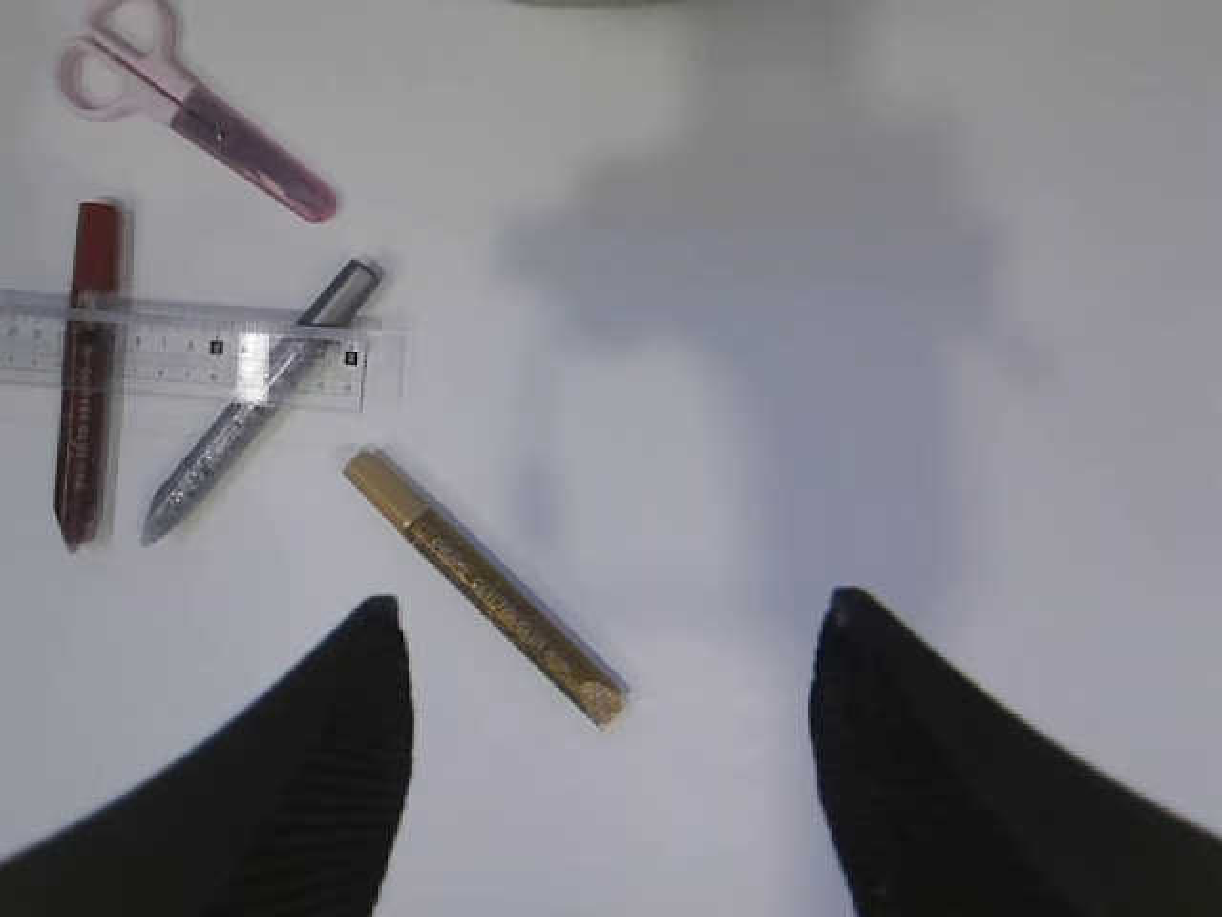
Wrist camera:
the gold glue breadth ... 1.9 cm
the gold glue measured length ... 13.2 cm
viewer distance to the gold glue ... 33.0 cm
range the gold glue located at (x=485, y=587) to the ruler located at (x=184, y=346) ... 14.0 cm
